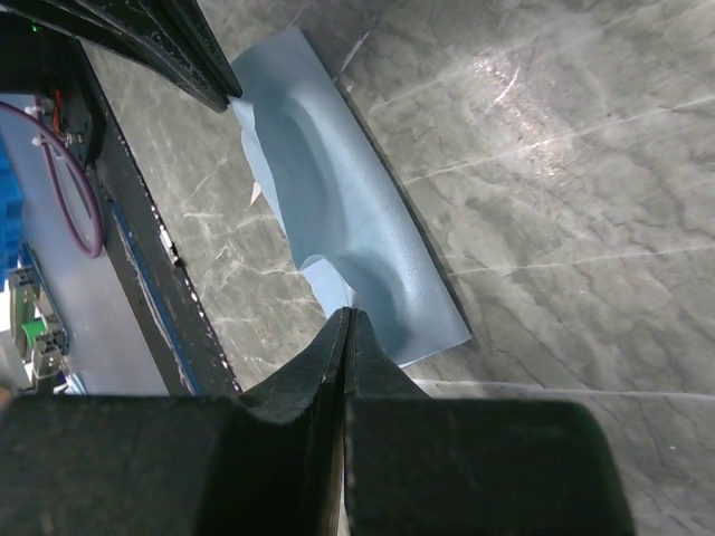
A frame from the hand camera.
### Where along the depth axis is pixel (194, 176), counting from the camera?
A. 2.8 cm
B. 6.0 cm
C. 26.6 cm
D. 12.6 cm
C

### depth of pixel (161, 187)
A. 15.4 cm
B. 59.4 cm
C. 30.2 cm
C

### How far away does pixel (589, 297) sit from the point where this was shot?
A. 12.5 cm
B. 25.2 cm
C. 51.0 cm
A

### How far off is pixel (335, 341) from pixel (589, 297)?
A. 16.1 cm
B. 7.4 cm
B

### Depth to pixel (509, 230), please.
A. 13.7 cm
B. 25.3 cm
A

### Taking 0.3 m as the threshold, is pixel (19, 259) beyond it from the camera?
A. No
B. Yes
B

